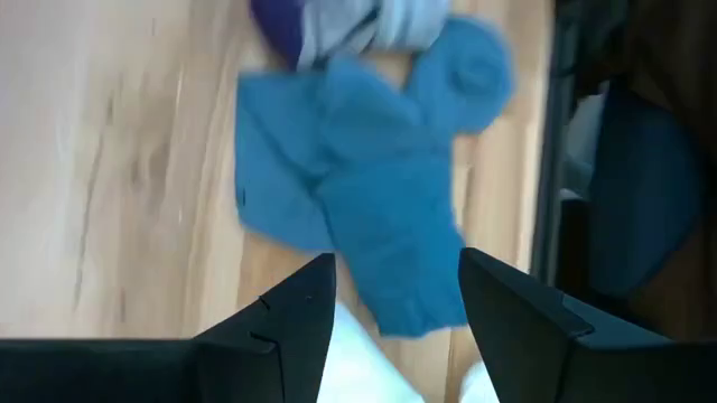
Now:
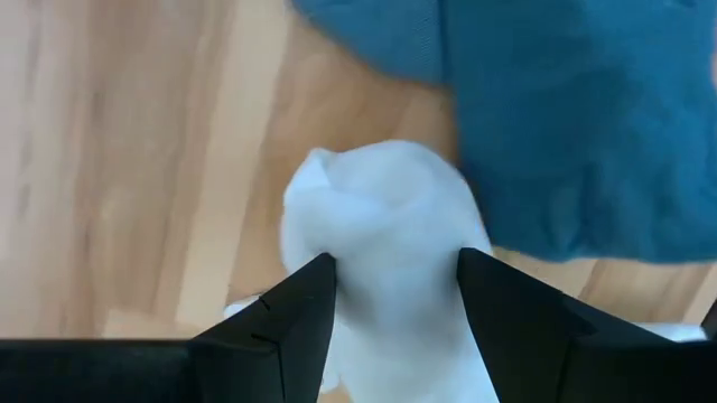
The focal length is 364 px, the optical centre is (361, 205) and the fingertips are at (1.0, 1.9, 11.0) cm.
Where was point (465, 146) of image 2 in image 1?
[357, 288]
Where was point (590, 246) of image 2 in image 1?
[434, 324]
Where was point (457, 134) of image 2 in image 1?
[353, 282]
